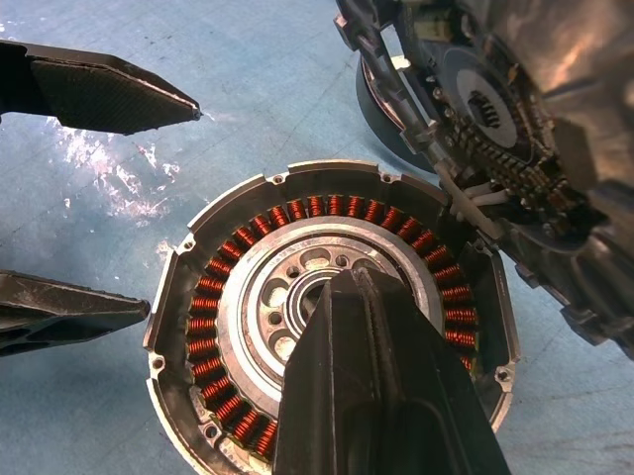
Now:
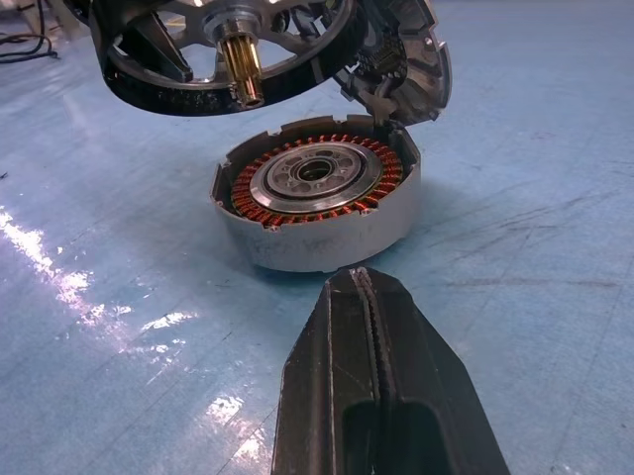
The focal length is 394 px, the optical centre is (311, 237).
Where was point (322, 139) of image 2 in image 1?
[352, 209]
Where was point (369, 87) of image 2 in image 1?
[459, 174]
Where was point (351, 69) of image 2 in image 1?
[431, 124]
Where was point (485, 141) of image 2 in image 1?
hidden
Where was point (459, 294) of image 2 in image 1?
out of view
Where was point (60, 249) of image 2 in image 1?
out of view
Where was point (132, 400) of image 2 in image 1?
out of view
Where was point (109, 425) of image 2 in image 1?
out of view
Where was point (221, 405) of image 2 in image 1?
out of view
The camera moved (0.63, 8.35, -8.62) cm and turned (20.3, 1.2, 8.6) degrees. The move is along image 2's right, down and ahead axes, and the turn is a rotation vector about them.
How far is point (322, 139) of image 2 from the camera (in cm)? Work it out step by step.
Same point in image 1: (352, 209)
Lens distortion: small
Corrected for the turn = (352, 209) rotated by (-20.3, -1.2, -8.6) degrees = (351, 346)
Shift in y = 346 − 139 = 207 px
Pixels from centre = 346 − 237 = 109 px
Depth = (focal length × move down − pixels from centre × move ahead) / shift = (394 × 8.35 − 109 × (-8.62)) / 207 = (3289.9 − (-939.58)) / 207 = 4229.48 / 207 = 20.4 cm
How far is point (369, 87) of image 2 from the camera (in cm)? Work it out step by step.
Same point in image 1: (459, 174)
Lens distortion: small
Corrected for the turn = (459, 174) rotated by (-20.3, -1.2, -8.6) degrees = (449, 294)
Shift in y = 294 − 87 = 207 px
Pixels from centre = 294 − 237 = 57 px
Depth = (focal length × move down − pixels from centre × move ahead) / shift = (394 × 8.35 − 57 × (-8.62)) / 207 = (3289.9 − (-491.34)) / 207 = 3781.24 / 207 = 18.3 cm
